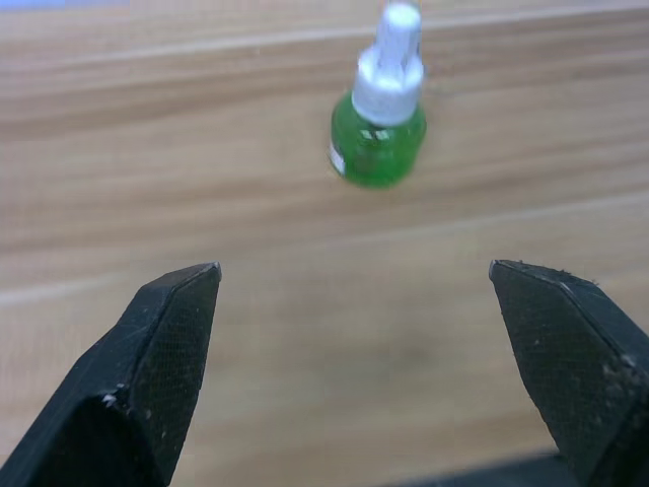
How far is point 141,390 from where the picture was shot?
60 millimetres

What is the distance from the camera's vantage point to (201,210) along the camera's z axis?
201mm

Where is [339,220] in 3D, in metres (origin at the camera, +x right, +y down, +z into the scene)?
(0.007, -0.010, 0.198)

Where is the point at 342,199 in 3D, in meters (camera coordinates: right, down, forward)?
(0.009, -0.021, 0.204)

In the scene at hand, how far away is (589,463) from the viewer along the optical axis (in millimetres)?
65

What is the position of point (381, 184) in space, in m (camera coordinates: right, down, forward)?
(0.028, -0.028, 0.197)

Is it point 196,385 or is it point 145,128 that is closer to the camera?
point 196,385

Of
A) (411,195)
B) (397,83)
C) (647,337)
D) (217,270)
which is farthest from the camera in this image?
(411,195)

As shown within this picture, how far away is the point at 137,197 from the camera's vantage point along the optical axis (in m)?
0.204

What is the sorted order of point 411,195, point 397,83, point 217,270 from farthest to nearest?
1. point 411,195
2. point 397,83
3. point 217,270

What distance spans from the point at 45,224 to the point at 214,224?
0.084 m

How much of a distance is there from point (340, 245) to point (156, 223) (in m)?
0.092

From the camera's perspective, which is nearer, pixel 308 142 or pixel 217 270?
pixel 217 270

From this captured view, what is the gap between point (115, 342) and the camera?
0.064 meters

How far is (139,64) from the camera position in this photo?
0.241 metres

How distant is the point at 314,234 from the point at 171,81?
0.436ft

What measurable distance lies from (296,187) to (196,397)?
140 mm

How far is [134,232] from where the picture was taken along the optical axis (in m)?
0.196

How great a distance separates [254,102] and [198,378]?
0.605 feet

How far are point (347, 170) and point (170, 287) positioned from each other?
5.15 inches

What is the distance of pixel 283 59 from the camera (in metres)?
0.246

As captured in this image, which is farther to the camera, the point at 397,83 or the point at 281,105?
the point at 281,105

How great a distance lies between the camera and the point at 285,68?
242mm
